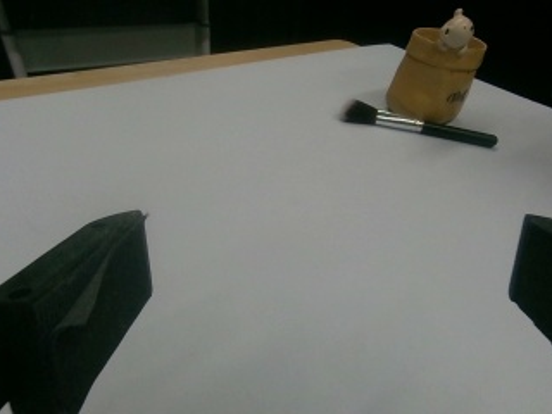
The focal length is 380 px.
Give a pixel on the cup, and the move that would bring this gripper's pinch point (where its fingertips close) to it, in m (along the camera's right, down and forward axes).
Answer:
(433, 81), offset (0.135, -0.126, 0.235)

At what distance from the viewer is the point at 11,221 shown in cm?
22.1

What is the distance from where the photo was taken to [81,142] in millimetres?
294

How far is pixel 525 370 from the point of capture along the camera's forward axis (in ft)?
0.581

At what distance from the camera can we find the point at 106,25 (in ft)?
5.042

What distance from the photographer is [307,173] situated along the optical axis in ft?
0.959

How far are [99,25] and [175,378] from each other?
1.717m

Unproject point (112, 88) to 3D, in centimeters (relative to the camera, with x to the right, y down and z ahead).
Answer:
(-16.0, -11.6, 37.4)

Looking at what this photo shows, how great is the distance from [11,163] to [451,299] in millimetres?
299

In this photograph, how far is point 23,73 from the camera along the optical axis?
4.613ft

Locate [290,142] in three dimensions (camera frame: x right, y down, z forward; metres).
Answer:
(0.013, -0.056, 0.327)

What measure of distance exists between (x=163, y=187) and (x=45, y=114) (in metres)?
0.145

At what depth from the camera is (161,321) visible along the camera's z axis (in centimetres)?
18.0

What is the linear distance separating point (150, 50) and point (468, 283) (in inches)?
69.55

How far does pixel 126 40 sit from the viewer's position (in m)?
1.605

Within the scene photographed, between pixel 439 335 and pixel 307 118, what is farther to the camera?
pixel 307 118

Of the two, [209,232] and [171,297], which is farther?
[209,232]

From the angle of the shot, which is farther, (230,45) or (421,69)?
(230,45)
